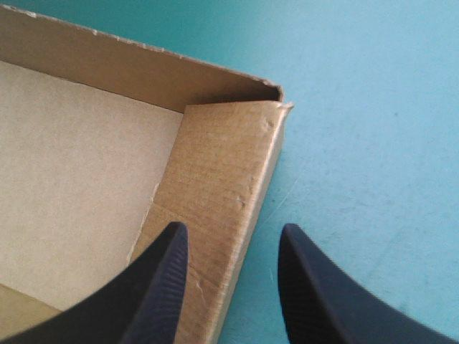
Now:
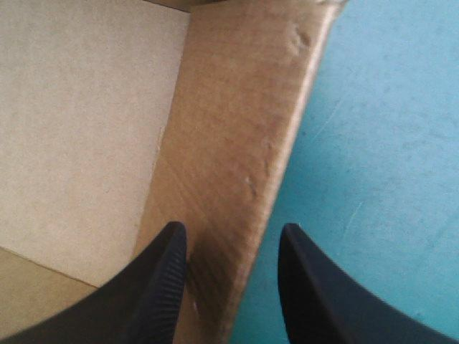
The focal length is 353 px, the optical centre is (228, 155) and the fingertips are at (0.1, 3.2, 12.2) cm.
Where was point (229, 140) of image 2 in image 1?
[223, 179]
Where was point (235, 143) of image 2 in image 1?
[228, 180]
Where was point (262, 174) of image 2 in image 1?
[248, 193]
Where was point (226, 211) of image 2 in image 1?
[222, 219]
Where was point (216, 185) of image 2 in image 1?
[214, 207]
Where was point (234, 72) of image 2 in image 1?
[226, 141]
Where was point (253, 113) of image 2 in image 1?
[240, 162]
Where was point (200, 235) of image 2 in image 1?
[200, 240]
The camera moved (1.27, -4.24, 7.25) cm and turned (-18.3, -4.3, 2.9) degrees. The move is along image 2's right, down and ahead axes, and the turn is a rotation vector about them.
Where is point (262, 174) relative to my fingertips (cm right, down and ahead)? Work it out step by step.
Match in image 1: (248, 193)
Lens distortion: small
Without the rotation = (248, 193) rotated by (18.3, 4.3, -2.9) degrees = (275, 77)
Shift in y = 77 - 174 = -97 px
Pixels from centre = 77 - 155 = -78 px
Depth = (focal length * move down - pixels from centre * move ahead) / shift = (353 * (-4.24) - (-78) * 7.25) / (-97) = (-1496.72 - (-565.5)) / (-97) = -931.22 / (-97) = 9.6 cm
Right of the camera = (x - centre x) * depth / focal length = (262 - 228) * 9.6 / 353 = 0.9 cm
Down from the camera = (y - centre y) * depth / focal length = (174 - 155) * 9.6 / 353 = 0.5 cm
From the fingertips = (right, down, depth) - fingertips = (0.9, 0.5, 9.6) - (0.1, 3.2, 12.2) = (0.8, -2.7, -2.6) cm
Would closing now pinch that exact spot? no
